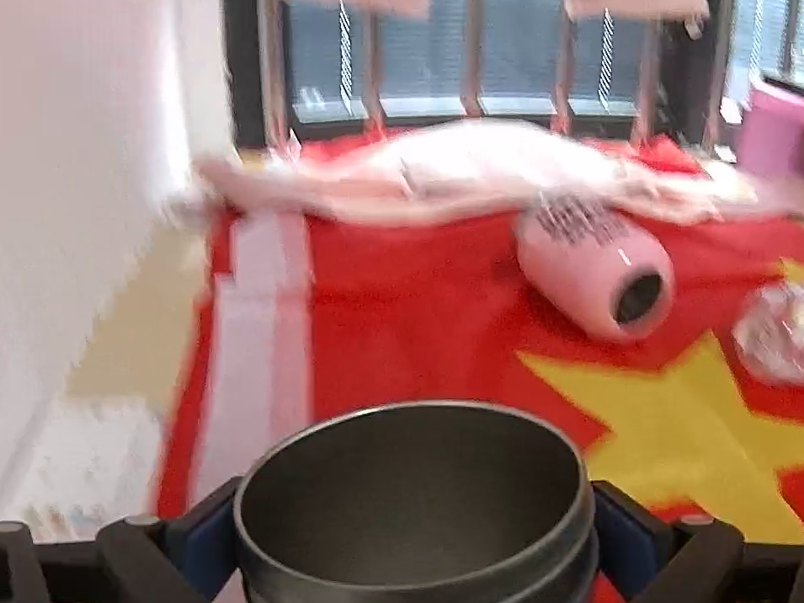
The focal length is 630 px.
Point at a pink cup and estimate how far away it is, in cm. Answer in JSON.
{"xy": [605, 271], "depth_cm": 39.0}
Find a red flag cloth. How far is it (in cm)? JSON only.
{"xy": [414, 313], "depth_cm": 45.3}
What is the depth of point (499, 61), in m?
0.785
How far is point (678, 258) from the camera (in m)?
0.544
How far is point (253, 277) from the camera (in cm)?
49.8
